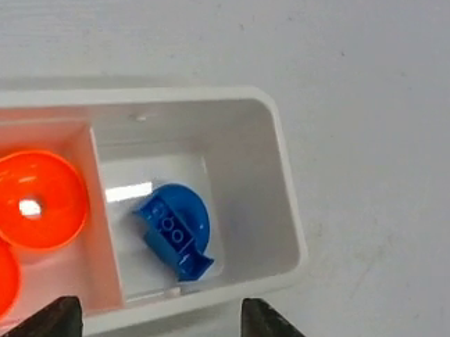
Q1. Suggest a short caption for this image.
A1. Divided bin with orange and blue objects

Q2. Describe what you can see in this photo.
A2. A white plastic container with a divider sits on a pale grey surface, seen from above. One compartment holds round, shiny orange objects, and the other holds a blue piece with a rounded part and studs. Two dark gripper fingertips show at the bottom edge.

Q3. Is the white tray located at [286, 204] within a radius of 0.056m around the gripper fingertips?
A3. No.

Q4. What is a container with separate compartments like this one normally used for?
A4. Holding and sorting small items

